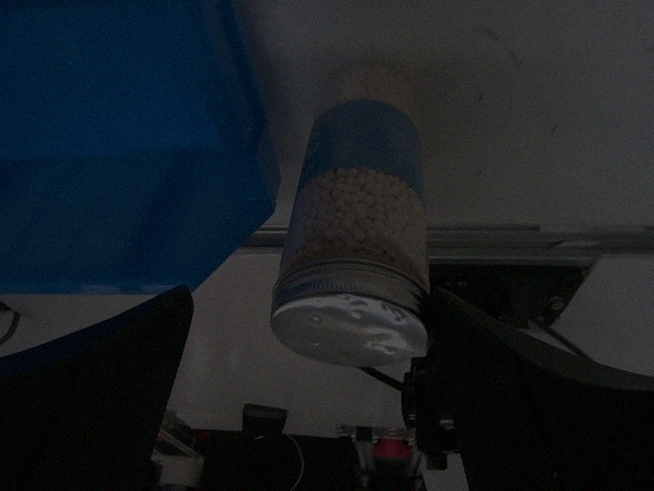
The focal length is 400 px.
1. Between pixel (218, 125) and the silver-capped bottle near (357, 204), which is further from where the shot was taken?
pixel (218, 125)
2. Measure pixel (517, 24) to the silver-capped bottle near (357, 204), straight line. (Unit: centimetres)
around 13.4 cm
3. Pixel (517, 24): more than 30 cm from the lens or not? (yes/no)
no
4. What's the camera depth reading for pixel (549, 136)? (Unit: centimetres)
around 24.0 cm
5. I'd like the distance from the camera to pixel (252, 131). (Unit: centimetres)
around 21.0 cm
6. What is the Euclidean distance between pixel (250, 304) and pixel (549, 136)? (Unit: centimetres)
around 30.3 cm
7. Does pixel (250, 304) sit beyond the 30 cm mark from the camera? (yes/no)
yes
